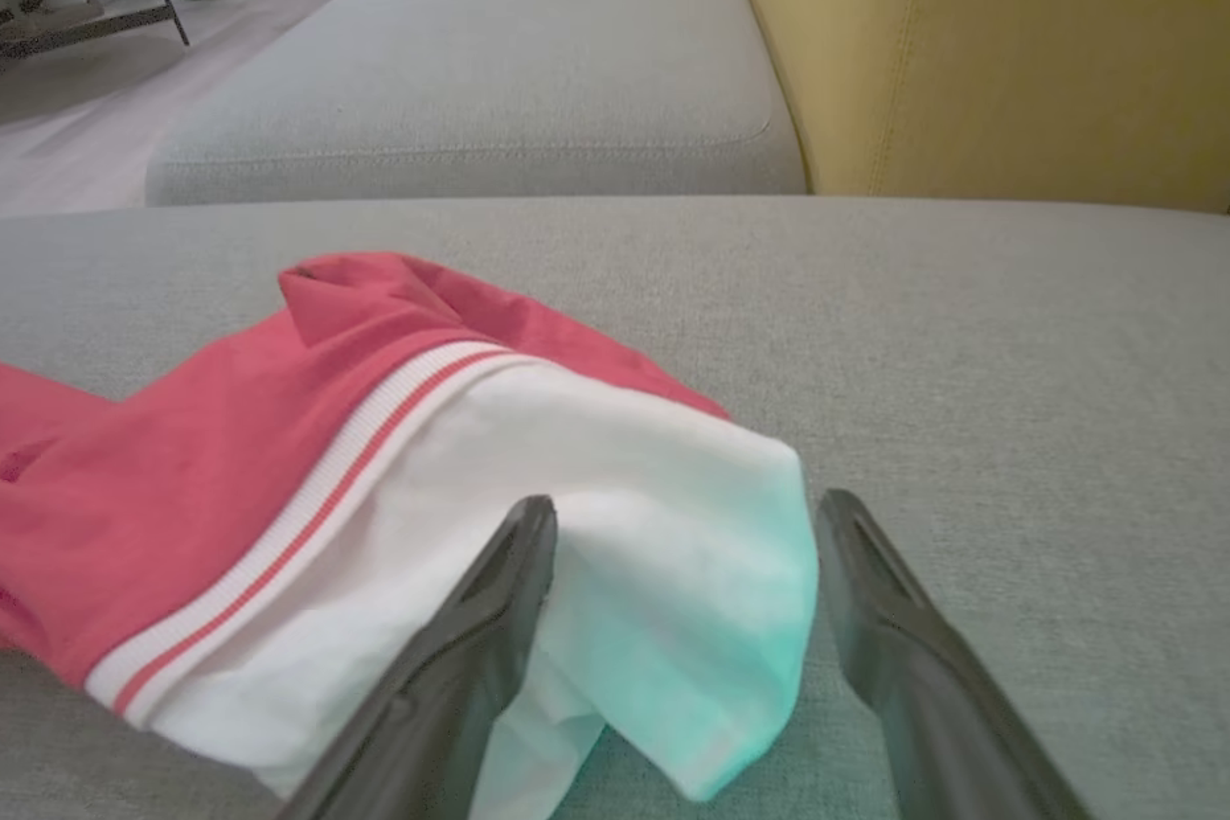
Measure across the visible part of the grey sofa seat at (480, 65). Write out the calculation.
Physical size: about 49.2 cm
Opposite edges: (240, 70), (769, 60)
Size in the image = sqrt((769 - 240)^2 + (70 - 60)^2) = 529 px
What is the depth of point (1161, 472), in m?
0.203
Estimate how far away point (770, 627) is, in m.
0.120
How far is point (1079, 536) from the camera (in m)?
0.186
